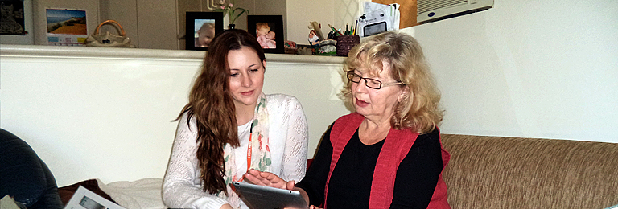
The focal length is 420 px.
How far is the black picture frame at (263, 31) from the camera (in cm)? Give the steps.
Edges: (266, 15), (266, 53)
Real span ≈ 20.0 cm
Span in pixels = 53 - 15 = 38 px
Depth = focal length * real span / span in pixels = 420 * 20.0 / 38 = 221.1 cm
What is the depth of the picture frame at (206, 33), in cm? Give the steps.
Edges: (204, 11), (204, 50)
Real span ≈ 18.8 cm
Span in pixels = 50 - 11 = 39 px
Depth = focal length * real span / span in pixels = 420 * 18.8 / 39 = 202.5 cm
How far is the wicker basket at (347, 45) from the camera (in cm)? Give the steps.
Edges: (335, 39), (360, 39)
Real span ≈ 13.3 cm
Span in pixels = 360 - 335 = 25 px
Depth = focal length * real span / span in pixels = 420 * 13.3 / 25 = 223.4 cm
